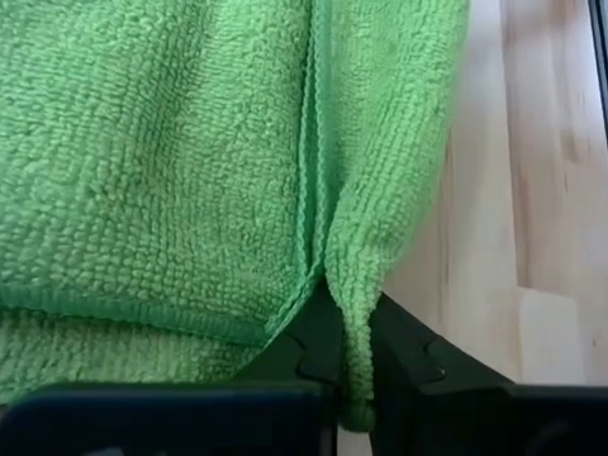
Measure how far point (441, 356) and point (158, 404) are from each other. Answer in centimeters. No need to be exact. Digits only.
5

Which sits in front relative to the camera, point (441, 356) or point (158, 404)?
point (158, 404)

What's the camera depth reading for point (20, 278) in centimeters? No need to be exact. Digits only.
7

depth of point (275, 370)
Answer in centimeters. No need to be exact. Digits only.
6

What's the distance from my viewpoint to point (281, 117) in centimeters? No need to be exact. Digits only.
11

